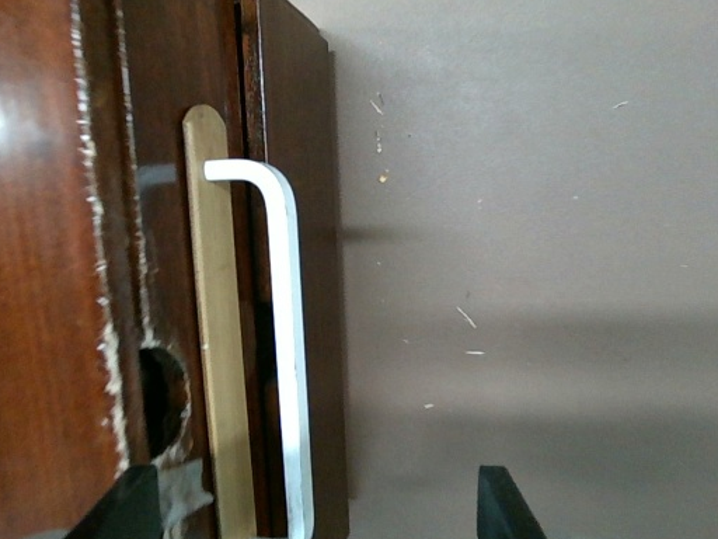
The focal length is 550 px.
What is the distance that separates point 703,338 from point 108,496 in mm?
312

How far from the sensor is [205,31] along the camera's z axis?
0.20 meters

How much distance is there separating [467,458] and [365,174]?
194 mm

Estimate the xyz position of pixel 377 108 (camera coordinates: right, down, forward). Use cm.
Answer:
(1.2, -9.9, 33.6)

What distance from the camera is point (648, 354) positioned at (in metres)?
0.32

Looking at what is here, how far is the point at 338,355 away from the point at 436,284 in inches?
3.03

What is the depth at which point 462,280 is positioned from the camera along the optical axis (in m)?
0.34

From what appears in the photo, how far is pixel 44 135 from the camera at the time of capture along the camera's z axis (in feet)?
0.50

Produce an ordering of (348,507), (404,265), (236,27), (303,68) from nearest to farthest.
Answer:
(236,27), (303,68), (404,265), (348,507)

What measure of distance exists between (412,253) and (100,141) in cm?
22.0

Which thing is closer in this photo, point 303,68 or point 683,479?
point 303,68

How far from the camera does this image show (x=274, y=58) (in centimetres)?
24.5

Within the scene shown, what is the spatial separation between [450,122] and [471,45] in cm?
4.5

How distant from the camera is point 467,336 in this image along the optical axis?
0.34 meters

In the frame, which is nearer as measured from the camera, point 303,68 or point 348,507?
point 303,68

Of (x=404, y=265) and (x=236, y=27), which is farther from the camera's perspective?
(x=404, y=265)

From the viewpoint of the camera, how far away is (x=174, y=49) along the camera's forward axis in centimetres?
18.0

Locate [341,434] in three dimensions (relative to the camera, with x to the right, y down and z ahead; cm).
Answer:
(-1.1, 10.7, 35.1)

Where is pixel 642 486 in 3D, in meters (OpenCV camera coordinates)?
(0.172, 0.131, 0.327)

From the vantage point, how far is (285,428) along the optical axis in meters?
0.20

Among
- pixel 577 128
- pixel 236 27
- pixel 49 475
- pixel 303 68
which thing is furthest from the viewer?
pixel 577 128

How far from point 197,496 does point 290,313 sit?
0.236 ft

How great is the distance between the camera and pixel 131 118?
0.16m
